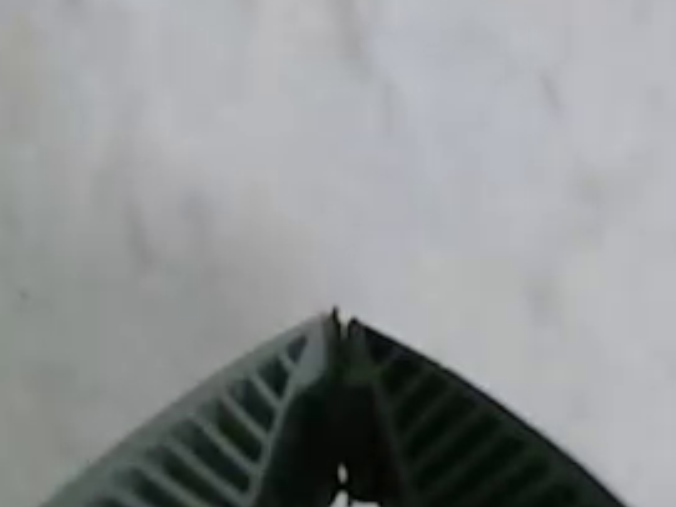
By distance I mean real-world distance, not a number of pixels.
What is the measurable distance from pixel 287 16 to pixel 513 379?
0.06 metres

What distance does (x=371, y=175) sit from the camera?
154 mm

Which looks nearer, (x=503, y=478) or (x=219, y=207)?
(x=503, y=478)

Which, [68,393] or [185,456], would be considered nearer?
[185,456]

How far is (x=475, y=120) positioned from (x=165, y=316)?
0.05m

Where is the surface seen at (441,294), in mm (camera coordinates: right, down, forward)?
(14, 5, 153)

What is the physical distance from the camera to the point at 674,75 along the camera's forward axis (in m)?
0.14

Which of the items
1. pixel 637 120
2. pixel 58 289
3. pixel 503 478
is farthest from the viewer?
pixel 58 289

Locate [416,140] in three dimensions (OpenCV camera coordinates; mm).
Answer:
(11, -15, 153)

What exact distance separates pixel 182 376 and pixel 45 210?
1.24 inches

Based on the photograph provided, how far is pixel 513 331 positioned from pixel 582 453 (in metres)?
0.02

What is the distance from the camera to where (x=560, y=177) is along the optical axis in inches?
5.84

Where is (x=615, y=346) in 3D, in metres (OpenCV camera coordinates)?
(0.036, 0.012, 0.148)

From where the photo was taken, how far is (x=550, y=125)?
0.15 metres

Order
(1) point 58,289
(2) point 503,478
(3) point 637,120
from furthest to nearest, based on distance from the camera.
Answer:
(1) point 58,289 > (3) point 637,120 > (2) point 503,478

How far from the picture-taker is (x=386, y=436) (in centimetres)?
10.7

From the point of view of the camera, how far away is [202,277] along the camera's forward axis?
0.527ft

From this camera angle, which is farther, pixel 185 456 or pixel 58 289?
pixel 58 289

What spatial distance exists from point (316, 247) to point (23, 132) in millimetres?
47

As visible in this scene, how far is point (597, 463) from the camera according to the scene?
14.9 centimetres

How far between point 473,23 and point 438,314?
1.56 inches

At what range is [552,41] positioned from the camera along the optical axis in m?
0.15

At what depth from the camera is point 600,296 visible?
148 mm
